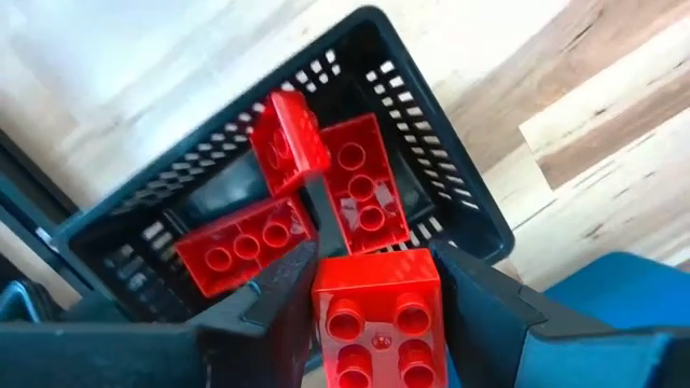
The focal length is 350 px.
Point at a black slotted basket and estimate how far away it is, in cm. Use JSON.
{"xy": [432, 108], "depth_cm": 12.7}
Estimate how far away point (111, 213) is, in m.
0.143
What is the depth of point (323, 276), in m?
0.090
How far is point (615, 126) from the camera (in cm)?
18.7
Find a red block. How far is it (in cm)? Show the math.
Position in the image: (380, 322)
Edge pixels: (318, 326), (443, 317)
Size in pixels = sqrt((443 - 318)**2 + (326 - 317)**2) = 125 px
Real size ~ 3.1 cm
Distance = focal length * real size / size in pixels = 350 * 3.1 / 125 = 8.7 cm
